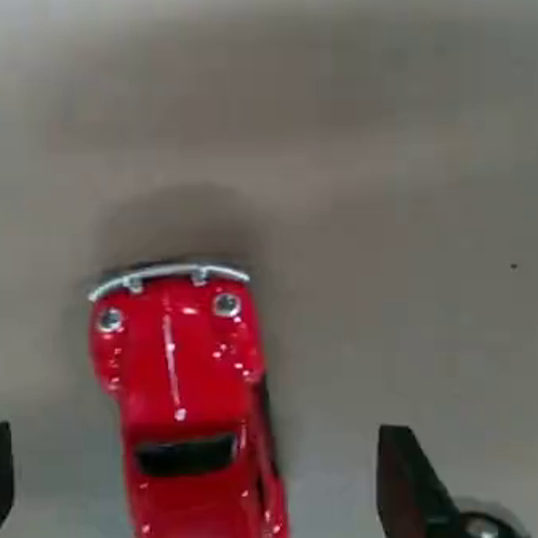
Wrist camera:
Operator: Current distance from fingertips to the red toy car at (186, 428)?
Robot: 0.4 centimeters
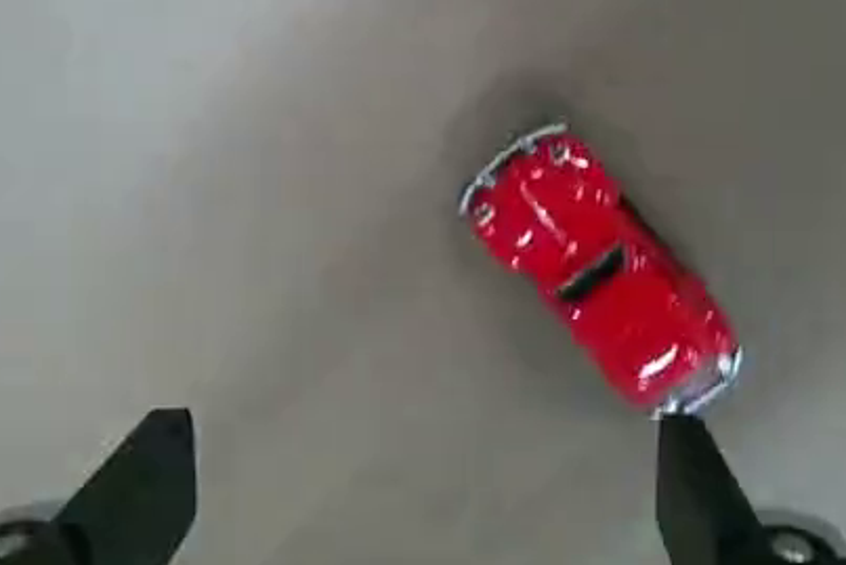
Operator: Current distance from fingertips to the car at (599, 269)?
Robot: 10.9 centimeters
